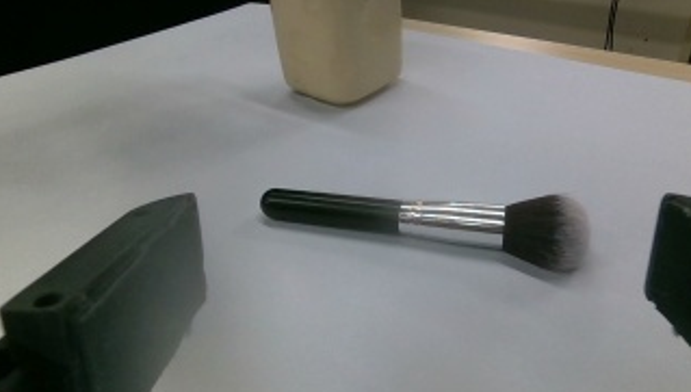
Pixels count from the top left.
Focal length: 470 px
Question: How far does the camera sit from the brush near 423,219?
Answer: 229 mm

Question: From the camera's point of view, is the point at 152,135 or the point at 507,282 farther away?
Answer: the point at 152,135

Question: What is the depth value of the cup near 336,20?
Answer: 325 mm

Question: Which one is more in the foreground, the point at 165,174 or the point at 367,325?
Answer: the point at 367,325

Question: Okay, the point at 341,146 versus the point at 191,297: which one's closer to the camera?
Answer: the point at 191,297

